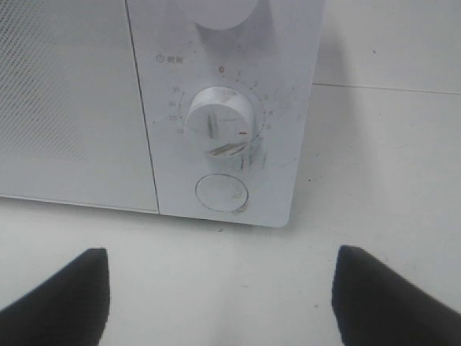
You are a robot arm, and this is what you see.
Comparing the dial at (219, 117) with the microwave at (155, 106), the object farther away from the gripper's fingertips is the microwave.
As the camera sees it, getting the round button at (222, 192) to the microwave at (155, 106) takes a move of 3.9 centimetres left, 5.2 centimetres up and 3.8 centimetres back.
